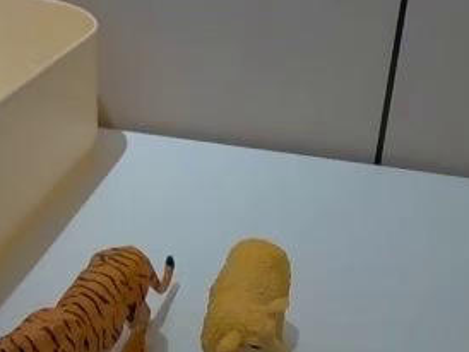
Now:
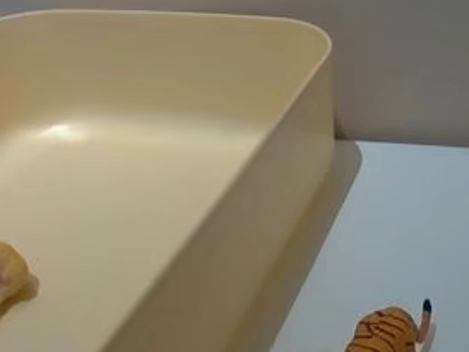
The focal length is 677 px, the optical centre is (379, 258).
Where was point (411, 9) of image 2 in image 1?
[180, 7]
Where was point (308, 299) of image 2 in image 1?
[55, 260]
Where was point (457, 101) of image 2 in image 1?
[223, 100]
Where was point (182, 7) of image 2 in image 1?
out of view
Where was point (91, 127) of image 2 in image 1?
out of view
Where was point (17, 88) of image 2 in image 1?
out of view
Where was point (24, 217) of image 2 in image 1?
out of view
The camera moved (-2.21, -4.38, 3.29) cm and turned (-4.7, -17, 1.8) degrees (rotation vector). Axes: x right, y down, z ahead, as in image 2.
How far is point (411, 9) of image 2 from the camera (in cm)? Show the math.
Match in image 1: (180, 7)
Lens distortion: small
Corrected for the turn = (180, 7) rotated by (4.7, 17, -1.8) degrees = (375, -43)
Disparity in y = -43 - 9 = -52 px
Pixels from centre = -43 - 258 = -301 px
Depth = (focal length * move down - pixels from centre * move ahead) / disparity = (677 * (-4.38) - (-301) * 3.29) / (-52) = (-2965.26 - (-990.29)) / (-52) = -1974.97 / (-52) = 38.0 cm
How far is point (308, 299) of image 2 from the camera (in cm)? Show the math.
Match in image 1: (55, 260)
Lens distortion: small
Corrected for the turn = (55, 260) rotated by (4.7, 17, -1.8) degrees = (276, 213)
Disparity in y = 213 - 299 = -86 px
Pixels from centre = 213 - 258 = -45 px
Depth = (focal length * move down - pixels from centre * move ahead) / disparity = (677 * (-4.38) - (-45) * 3.29) / (-86) = (-2965.26 - (-148.05)) / (-86) = -2817.21 / (-86) = 32.8 cm
